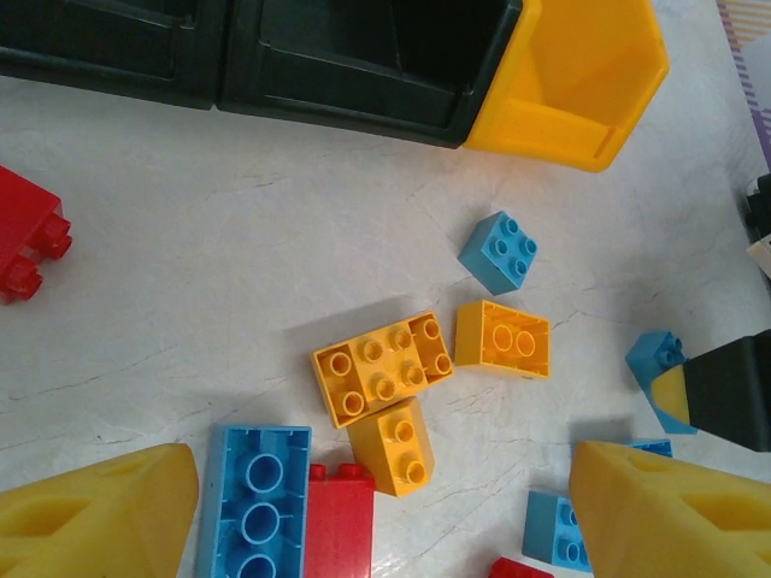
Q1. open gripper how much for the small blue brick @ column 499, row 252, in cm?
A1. I'd say 3.9 cm.

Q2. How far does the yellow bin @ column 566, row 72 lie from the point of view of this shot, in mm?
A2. It's about 320 mm away.

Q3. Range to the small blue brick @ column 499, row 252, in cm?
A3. The camera is 24.4 cm from the small blue brick @ column 499, row 252.

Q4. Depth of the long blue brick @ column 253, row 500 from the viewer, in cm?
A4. I'd say 16.2 cm.

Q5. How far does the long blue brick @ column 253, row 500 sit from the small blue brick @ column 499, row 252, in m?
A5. Around 0.162 m, point to point.

